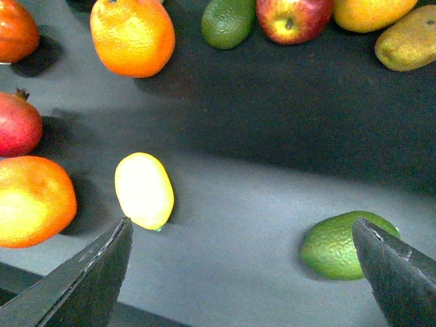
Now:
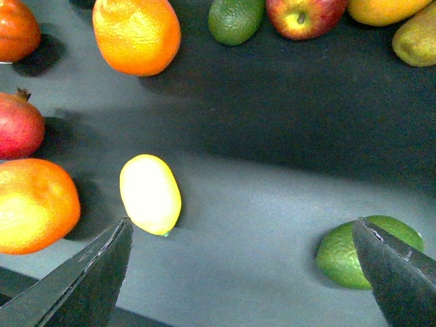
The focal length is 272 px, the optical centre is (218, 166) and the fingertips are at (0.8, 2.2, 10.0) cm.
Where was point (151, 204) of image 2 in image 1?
[145, 200]
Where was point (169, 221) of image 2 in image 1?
[162, 216]
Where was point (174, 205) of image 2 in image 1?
[166, 201]
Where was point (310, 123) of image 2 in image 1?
[297, 124]
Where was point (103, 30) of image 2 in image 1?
[100, 33]
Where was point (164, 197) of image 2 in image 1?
[157, 193]
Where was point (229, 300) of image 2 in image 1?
[220, 293]
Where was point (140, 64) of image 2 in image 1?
[136, 66]
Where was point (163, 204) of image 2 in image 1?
[157, 200]
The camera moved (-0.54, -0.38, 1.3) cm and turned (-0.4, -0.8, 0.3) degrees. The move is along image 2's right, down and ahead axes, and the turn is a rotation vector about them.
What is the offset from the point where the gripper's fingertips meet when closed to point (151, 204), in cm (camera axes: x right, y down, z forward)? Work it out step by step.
In image 1: (145, 200)
Lens distortion: small
Without the rotation = (145, 200) rotated by (0.4, 0.8, -0.3) degrees = (149, 198)
Shift in y = 198 - 204 = -6 px, too small to triangulate
Depth ~ 24.5 cm
Right of the camera = (x - centre x) * depth / focal length = (151 - 218) * 24.5 / 272 = -6.0 cm
Down from the camera = (y - centre y) * depth / focal length = (204 - 166) * 24.5 / 272 = 3.4 cm
Offset = (right, down, depth) - fingertips = (-6.0, 3.4, 24.5) - (0.8, 2.2, 10.0) = (-6.8, 1.2, 14.5) cm
Would closing now pinch that exact spot? no
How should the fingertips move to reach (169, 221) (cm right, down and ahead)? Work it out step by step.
In image 1: (162, 216)
Lens distortion: small
Without the rotation = (162, 216) rotated by (0.4, 0.8, -0.3) degrees = (166, 214)
Shift in y = 214 - 221 = -7 px, too small to triangulate
Depth ~ 25.4 cm
Right of the camera = (x - centre x) * depth / focal length = (169 - 218) * 25.4 / 272 = -4.6 cm
Down from the camera = (y - centre y) * depth / focal length = (221 - 166) * 25.4 / 272 = 5.1 cm
Offset = (right, down, depth) - fingertips = (-4.6, 5.1, 25.4) - (0.8, 2.2, 10.0) = (-5.4, 2.9, 15.4) cm
Would closing now pinch that exact spot? no
